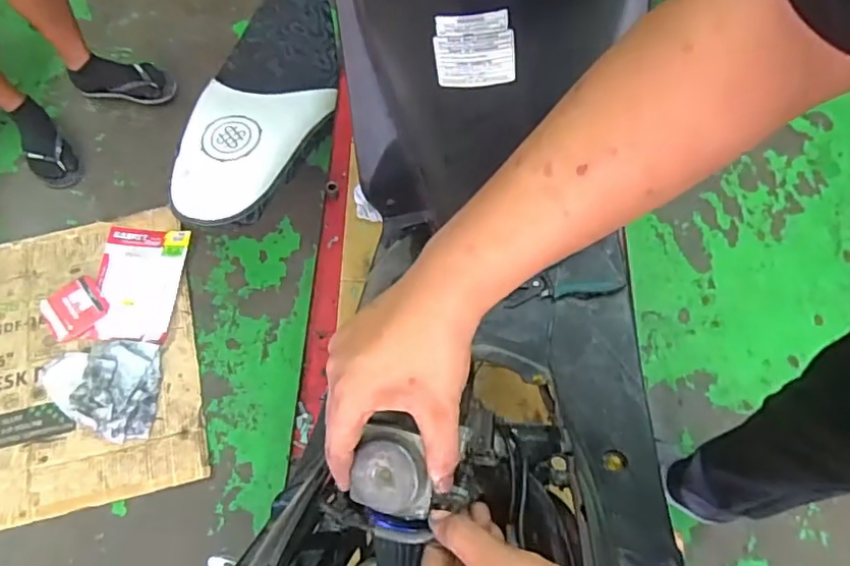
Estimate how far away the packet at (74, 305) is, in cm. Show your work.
Edge pixels: (48, 327), (101, 294)
Real size ≈ 13.5 cm
Apparent size = √((101 - 48)² + (327 - 294)²) = 62 px
Focal length ≈ 590 px
Distance = focal length · real size / apparent size = 590 · 13.5 / 62 = 128.5 cm
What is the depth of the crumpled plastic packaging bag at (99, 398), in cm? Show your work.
Edge pixels: (37, 382), (161, 382)
Real size ≈ 25.0 cm
Apparent size = 161 - 37 = 124 px
Distance = focal length · real size / apparent size = 590 · 25.0 / 124 = 119.0 cm
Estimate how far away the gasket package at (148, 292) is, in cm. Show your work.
Edge pixels: (143, 229), (143, 341)
Real size ≈ 24.7 cm
Apparent size = 341 - 229 = 112 px
Distance = focal length · real size / apparent size = 590 · 24.7 / 112 = 130.1 cm
